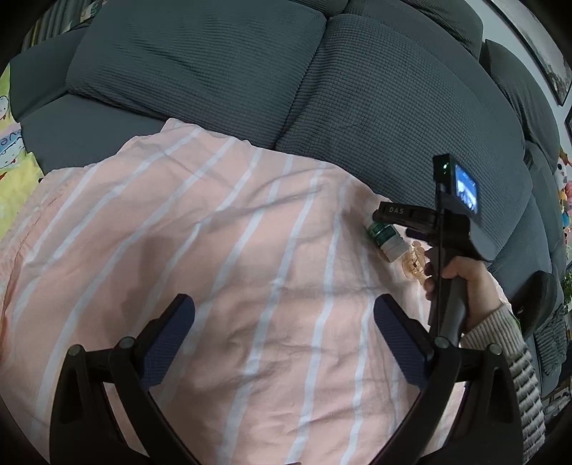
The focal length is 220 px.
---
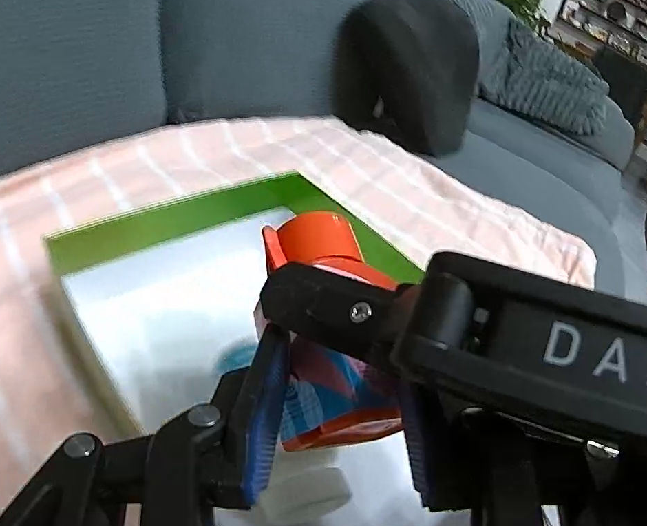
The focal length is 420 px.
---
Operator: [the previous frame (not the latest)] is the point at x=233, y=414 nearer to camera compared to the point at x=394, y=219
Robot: yes
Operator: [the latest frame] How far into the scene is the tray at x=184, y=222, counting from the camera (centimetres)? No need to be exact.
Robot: 27 centimeters or so.
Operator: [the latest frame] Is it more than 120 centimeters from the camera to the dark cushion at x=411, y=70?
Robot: no
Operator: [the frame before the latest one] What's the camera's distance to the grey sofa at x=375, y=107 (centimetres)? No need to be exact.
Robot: Estimated at 29 centimeters.
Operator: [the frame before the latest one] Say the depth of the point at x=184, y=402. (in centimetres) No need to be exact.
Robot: Approximately 11 centimeters.
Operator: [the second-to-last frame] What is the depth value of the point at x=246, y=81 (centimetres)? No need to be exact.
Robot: 28 centimeters from the camera.
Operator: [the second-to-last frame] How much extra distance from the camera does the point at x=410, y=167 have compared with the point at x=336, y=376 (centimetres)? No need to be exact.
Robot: 16 centimeters.
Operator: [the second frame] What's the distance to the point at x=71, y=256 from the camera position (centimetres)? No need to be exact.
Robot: It's about 21 centimeters away.
